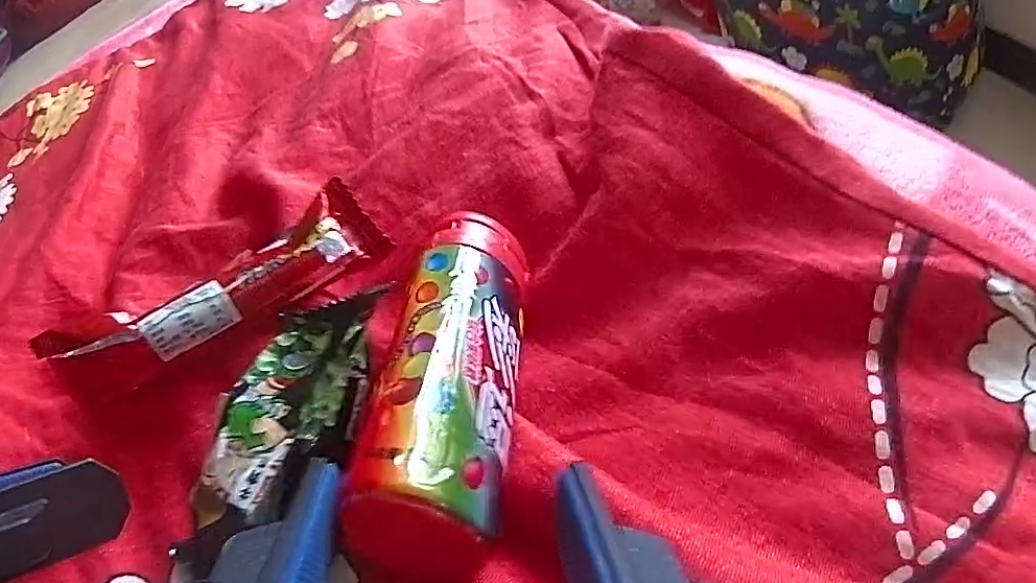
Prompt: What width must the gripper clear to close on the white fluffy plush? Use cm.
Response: I can't find the white fluffy plush in this picture.

Prompt: Do you have the wrapper in sight?
Response: yes

